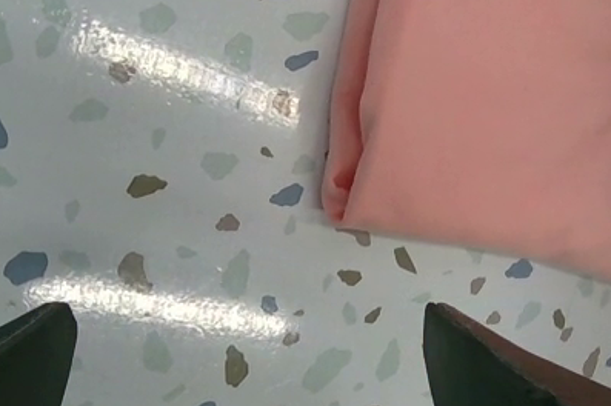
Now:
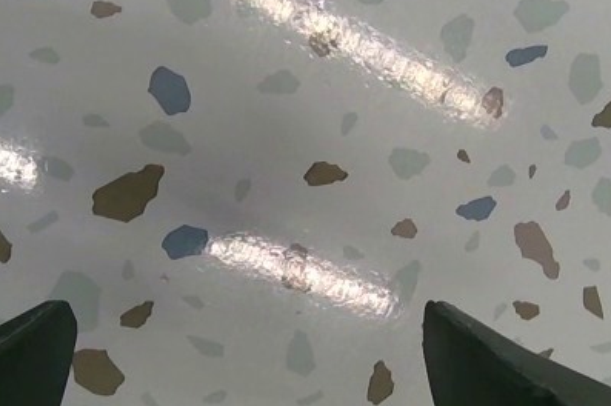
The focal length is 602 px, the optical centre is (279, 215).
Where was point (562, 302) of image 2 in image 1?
[379, 264]
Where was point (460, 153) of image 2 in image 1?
[263, 149]
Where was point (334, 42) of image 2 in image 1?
[132, 69]
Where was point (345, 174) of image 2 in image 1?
[164, 183]
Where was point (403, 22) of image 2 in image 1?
[190, 45]
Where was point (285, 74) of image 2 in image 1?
[92, 102]
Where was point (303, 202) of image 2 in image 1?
[131, 213]
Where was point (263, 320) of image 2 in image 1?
[115, 327]
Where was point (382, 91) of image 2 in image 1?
[183, 106]
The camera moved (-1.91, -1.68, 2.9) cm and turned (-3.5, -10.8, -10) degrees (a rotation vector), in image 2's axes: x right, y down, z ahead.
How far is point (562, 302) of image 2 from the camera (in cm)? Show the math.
Match in image 1: (379, 264)
Lens distortion: small
Without the rotation = (379, 264) rotated by (3.5, 10.8, 10) degrees = (492, 256)
Disparity in x = 492 - 562 = -70 px
Pixels from centre = 492 - 279 = 213 px
Depth = (focal length * move right - pixels from centre * move ahead) / disparity = (602 * (-1.91) - 213 * 2.9) / (-70) = (-1149.82 - 617.7) / (-70) = -1767.52 / (-70) = 25.3 cm
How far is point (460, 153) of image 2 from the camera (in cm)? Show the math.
Match in image 1: (263, 149)
Lens distortion: small
Without the rotation = (263, 149) rotated by (3.5, 10.8, 10) degrees = (393, 119)
Disparity in x = 393 - 460 = -67 px
Pixels from centre = 393 - 279 = 114 px
Depth = (focal length * move right - pixels from centre * move ahead) / disparity = (602 * (-1.91) - 114 * 2.9) / (-67) = (-1149.82 - 330.6) / (-67) = -1480.42 / (-67) = 22.1 cm
